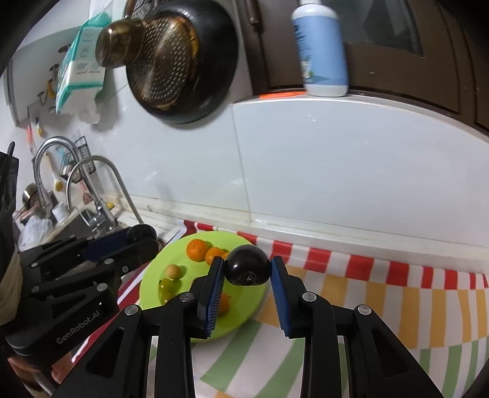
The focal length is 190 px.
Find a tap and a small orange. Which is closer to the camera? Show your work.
Tap: pixel (104, 214), depth ≈ 48.3 cm
Small orange: pixel (197, 248), depth ≈ 31.7 cm
Comparison: 31.7 < 48.3
Closer to the camera: small orange
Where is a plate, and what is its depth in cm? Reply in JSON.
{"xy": [245, 300], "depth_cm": 24.3}
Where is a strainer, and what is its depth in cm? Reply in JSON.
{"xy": [174, 82], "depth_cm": 19.4}
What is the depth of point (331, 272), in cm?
27.1
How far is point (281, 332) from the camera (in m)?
0.208
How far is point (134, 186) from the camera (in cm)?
47.6
